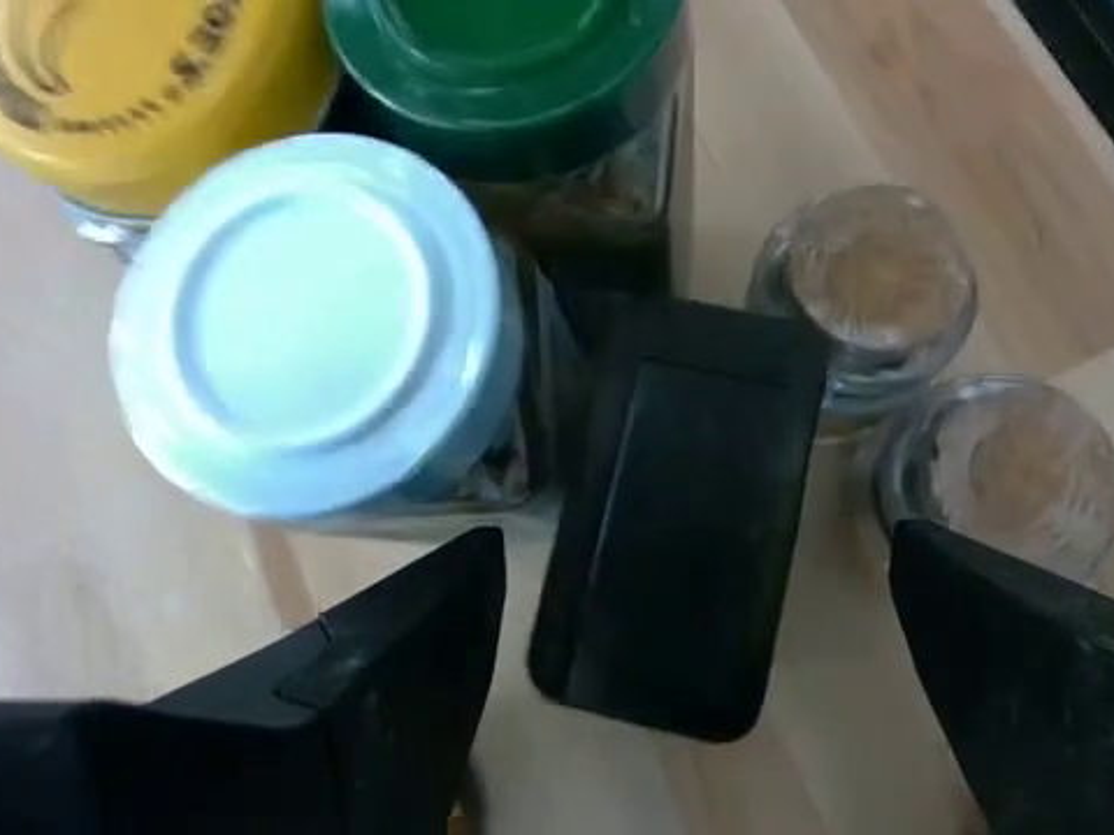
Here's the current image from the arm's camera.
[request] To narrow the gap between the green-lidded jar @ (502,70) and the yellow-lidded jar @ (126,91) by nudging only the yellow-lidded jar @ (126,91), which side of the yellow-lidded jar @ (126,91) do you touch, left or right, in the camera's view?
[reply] left
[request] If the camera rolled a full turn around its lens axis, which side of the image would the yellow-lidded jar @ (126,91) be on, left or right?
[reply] left
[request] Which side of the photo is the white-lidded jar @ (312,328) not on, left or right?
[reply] right
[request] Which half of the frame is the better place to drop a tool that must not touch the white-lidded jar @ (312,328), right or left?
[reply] right
